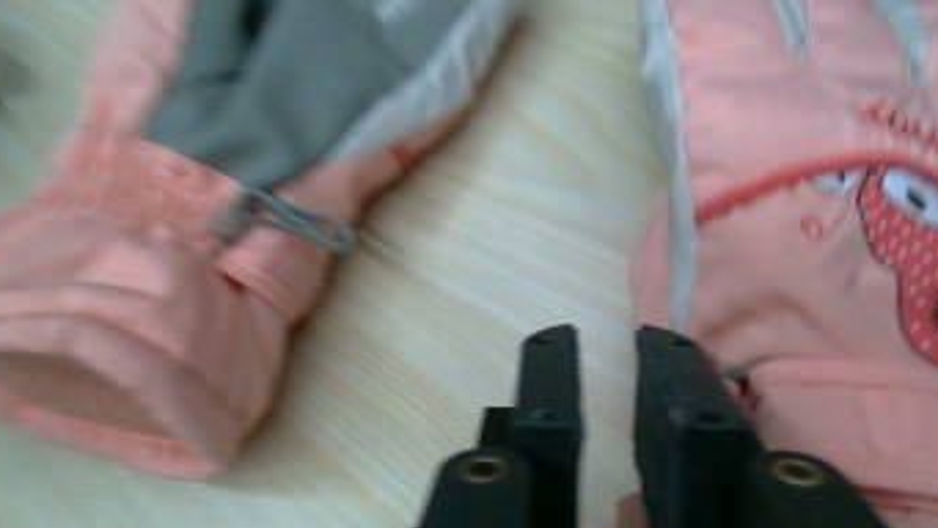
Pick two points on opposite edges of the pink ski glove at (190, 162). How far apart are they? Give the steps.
Real size: about 7.5 cm
Opposite edges: (89, 95), (327, 253)
Size in the image = sqrt((327 - 89)^2 + (253 - 95)^2) = 286 px
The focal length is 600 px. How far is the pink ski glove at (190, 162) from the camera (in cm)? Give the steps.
Depth = focal length * real size / size in the image = 600 * 7.5 / 286 = 15.7 cm
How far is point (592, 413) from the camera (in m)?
0.147
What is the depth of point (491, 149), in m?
0.186
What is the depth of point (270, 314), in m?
0.143
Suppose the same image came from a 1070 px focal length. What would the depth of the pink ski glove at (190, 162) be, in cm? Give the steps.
Depth = focal length * real size / size in the image = 1070 * 7.5 / 286 = 28.1 cm
